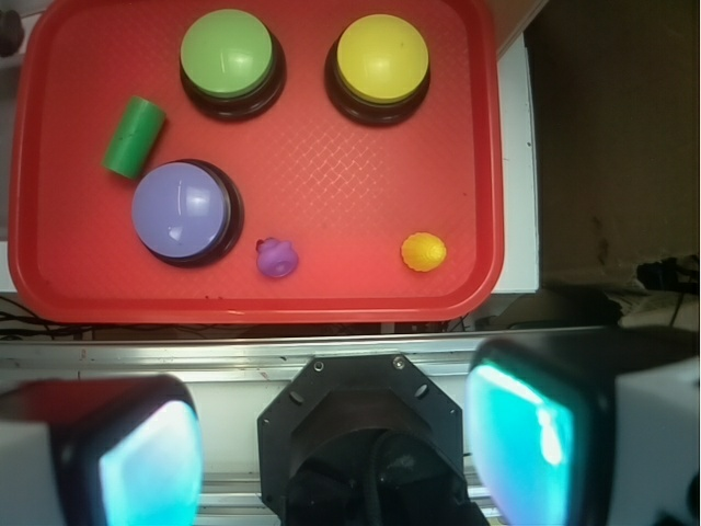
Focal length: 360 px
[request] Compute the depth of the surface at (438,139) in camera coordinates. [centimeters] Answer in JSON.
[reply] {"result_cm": 30.5}
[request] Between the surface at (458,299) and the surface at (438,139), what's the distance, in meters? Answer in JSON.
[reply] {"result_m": 0.136}
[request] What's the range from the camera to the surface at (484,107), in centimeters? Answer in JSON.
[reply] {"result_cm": 29.7}
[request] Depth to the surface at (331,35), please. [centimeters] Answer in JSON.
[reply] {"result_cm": 30.2}
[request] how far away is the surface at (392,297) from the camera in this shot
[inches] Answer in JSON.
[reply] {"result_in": 11.8}
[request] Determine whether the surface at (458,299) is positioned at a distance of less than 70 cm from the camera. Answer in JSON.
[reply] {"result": true}
